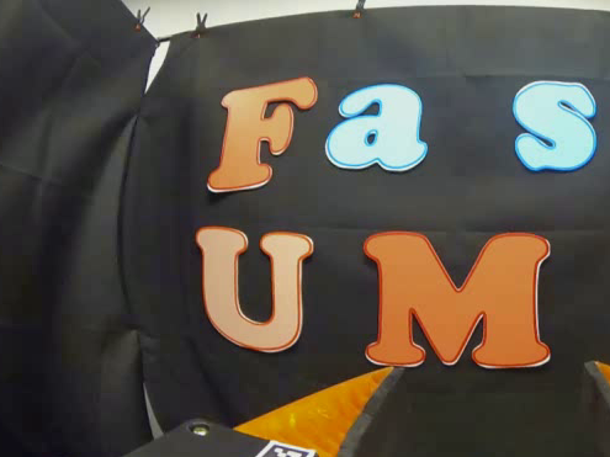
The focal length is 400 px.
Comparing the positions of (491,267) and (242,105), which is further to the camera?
(242,105)

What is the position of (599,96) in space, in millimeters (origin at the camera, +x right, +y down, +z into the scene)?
(494, -261, 501)

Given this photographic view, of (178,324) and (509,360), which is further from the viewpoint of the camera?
(178,324)

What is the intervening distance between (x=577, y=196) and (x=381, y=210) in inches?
12.92

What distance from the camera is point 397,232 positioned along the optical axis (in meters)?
0.64

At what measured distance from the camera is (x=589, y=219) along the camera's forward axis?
0.49 metres

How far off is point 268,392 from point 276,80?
0.73 meters

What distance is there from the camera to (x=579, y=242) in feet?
1.63

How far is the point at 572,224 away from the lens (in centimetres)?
50.4

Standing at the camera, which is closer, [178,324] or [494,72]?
[494,72]

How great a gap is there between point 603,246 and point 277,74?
2.395ft

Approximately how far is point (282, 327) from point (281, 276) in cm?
11.2

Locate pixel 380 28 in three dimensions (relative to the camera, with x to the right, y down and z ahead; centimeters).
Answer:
(12.0, -45.9, 70.8)

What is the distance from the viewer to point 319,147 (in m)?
0.71

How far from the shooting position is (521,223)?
21.44 inches

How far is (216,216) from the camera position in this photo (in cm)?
80.3

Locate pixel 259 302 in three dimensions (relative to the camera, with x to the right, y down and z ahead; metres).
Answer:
(-0.099, 0.161, 0.772)

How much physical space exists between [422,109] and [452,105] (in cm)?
5.7

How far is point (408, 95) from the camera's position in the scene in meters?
0.66

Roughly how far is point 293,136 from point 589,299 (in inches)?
24.27

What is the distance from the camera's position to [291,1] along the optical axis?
1.54 metres
